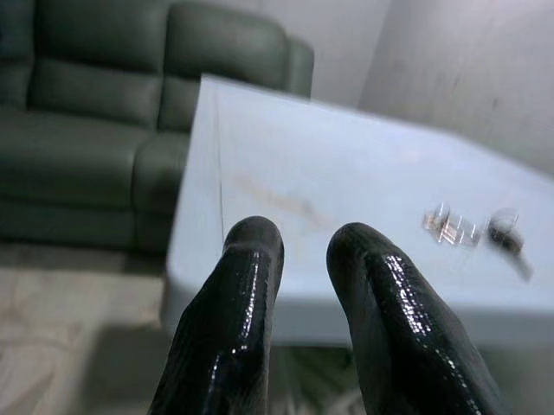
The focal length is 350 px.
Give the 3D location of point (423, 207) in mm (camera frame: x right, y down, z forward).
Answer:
(165, 2, 408)

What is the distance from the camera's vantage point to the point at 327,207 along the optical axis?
0.346 m

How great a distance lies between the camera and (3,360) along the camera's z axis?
0.845 metres

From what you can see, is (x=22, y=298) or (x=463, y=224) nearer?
(x=463, y=224)

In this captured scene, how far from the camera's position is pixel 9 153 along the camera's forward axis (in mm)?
955

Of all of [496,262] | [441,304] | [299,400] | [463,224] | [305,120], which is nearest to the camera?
[441,304]

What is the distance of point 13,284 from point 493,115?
1.536 m

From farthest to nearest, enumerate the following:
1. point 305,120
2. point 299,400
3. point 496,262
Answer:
point 299,400 → point 305,120 → point 496,262

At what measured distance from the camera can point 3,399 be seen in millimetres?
787

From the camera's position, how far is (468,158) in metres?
0.758

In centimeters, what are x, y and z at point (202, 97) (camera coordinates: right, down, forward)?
(-14.7, -20.2, 65.0)

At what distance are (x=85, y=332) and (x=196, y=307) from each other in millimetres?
1079

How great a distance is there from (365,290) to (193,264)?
0.161 metres

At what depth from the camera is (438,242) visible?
13.12 inches

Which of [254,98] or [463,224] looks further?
[254,98]

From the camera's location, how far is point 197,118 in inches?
20.87

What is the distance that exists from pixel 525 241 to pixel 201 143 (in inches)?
15.14

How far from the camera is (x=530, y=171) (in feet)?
2.597

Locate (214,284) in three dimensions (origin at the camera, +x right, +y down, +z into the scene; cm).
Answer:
(-1.3, 1.5, 6.8)

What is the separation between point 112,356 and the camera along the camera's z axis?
912 mm

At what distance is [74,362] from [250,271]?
1.030 m

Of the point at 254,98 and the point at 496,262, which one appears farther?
the point at 254,98

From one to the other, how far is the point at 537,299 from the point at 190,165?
12.91 inches
